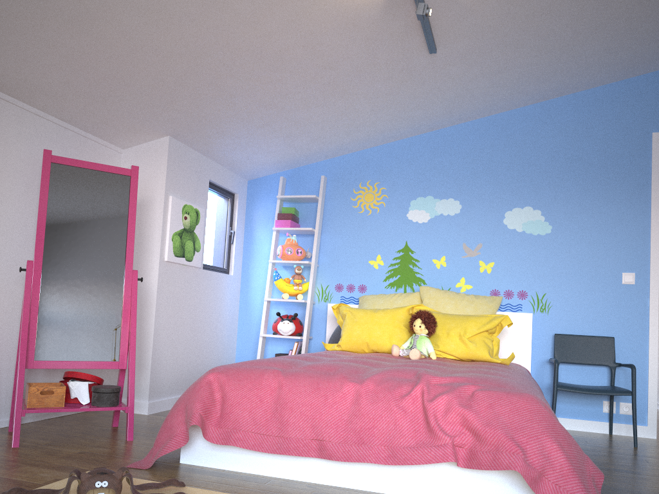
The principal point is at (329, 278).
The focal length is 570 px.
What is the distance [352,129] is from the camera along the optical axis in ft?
13.9

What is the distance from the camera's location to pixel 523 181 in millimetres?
4274

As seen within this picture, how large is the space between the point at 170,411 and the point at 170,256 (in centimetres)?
153

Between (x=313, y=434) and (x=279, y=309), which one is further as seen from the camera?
(x=279, y=309)

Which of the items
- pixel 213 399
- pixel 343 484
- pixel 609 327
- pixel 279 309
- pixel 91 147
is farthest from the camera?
pixel 279 309

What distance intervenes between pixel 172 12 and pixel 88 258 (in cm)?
133

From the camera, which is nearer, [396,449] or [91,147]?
[396,449]

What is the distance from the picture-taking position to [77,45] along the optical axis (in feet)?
8.80

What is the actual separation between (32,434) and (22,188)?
132 centimetres

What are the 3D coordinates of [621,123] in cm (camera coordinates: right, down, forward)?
(210, -112, 411)

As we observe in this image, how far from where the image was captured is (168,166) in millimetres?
3820

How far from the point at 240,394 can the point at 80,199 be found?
1.46 m

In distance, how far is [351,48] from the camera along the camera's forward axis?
311 centimetres

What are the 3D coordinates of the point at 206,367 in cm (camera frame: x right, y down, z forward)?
(-95, 69, 439)

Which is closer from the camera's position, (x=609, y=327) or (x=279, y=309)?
(x=609, y=327)

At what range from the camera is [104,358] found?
3.02 m

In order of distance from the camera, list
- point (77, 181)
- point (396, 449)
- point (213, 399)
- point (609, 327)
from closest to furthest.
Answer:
point (396, 449) → point (213, 399) → point (77, 181) → point (609, 327)

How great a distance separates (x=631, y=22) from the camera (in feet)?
10.9

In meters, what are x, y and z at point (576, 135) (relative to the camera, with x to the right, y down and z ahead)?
(1.81, -1.05, 4.19)

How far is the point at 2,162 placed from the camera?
3008 millimetres

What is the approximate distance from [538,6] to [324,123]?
1566mm

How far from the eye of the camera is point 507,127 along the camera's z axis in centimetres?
434

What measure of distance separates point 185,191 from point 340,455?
96.8 inches
